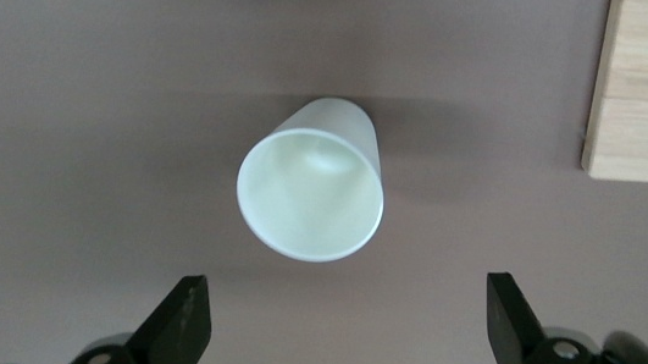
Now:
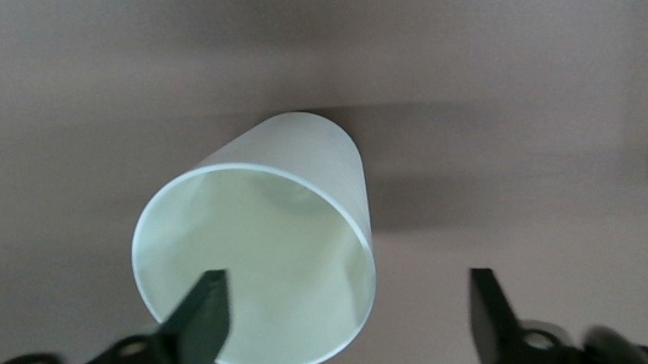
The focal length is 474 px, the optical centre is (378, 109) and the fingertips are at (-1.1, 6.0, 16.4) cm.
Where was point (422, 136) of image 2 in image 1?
[419, 122]
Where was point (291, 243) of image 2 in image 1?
[326, 189]
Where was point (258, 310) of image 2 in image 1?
[307, 228]
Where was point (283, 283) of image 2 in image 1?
[323, 213]
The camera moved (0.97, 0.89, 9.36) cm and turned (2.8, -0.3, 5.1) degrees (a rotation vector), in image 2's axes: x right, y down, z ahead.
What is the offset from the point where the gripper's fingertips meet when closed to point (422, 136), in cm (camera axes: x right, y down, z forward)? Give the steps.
Same point in image 1: (419, 122)
Lens distortion: small
With the camera's turn undone = (419, 122) rotated by (-2.8, 0.3, -5.1) degrees = (424, 141)
Shift in y = 141 - 136 = 5 px, too small to triangulate
Depth by eye ~ 21.1 cm
Right of the camera = (x - centre x) * depth / focal length = (422 - 378) * 21.1 / 474 = 2.0 cm
Down from the camera = (y - centre y) * depth / focal length = (136 - 109) * 21.1 / 474 = 1.2 cm
Offset = (right, down, depth) - fingertips = (2.0, 1.2, 21.1) - (-1.1, 6.0, 16.4) = (3.1, -4.8, 4.7) cm
Is that point where the fingertips would close? no
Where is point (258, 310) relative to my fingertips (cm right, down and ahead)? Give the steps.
Same point in image 1: (307, 228)
Lens distortion: small
With the camera's turn undone = (307, 228) rotated by (-2.8, 0.3, -5.1) degrees = (321, 259)
Shift in x = 321 - 258 = 63 px
Pixels from centre = 321 - 378 = -57 px
Depth = (focal length * move right - pixels from centre * move ahead) / shift = (474 * 0.97 - (-57) * 9.36) / 63 = (459.78 - (-533.52)) / 63 = 993.3 / 63 = 15.8 cm
Right of the camera = (x - centre x) * depth / focal length = (258 - 378) * 15.8 / 474 = -4.0 cm
Down from the camera = (y - centre y) * depth / focal length = (310 - 109) * 15.8 / 474 = 6.7 cm
Offset = (right, down, depth) - fingertips = (-4.0, 6.7, 15.8) - (-1.1, 6.0, 16.4) = (-2.9, 0.7, -0.6) cm
Is that point where the fingertips would close? maybe
